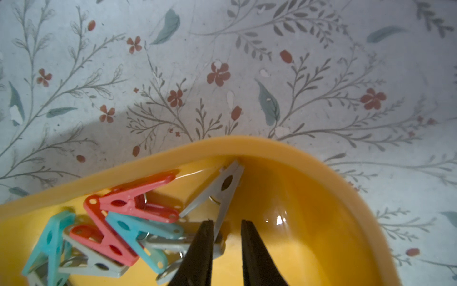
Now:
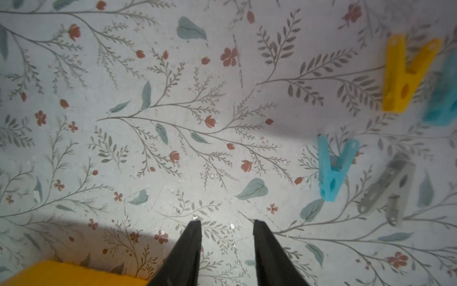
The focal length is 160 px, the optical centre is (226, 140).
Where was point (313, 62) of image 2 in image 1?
out of view
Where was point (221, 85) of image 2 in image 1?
out of view
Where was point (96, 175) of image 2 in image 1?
[94, 27]
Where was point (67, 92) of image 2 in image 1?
out of view
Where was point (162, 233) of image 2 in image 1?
[217, 65]
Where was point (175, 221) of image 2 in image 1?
[232, 32]
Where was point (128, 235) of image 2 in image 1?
[165, 100]
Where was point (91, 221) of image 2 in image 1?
[102, 108]
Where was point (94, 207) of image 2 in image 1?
[102, 82]
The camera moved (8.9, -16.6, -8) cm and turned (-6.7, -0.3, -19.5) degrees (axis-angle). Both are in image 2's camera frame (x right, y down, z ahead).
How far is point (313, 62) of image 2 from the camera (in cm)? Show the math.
In image 1: out of view, so can't triangulate
Depth ≈ 14.3 cm
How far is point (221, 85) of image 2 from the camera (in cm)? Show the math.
In image 1: out of view, so can't triangulate
Depth ≈ 15.8 cm
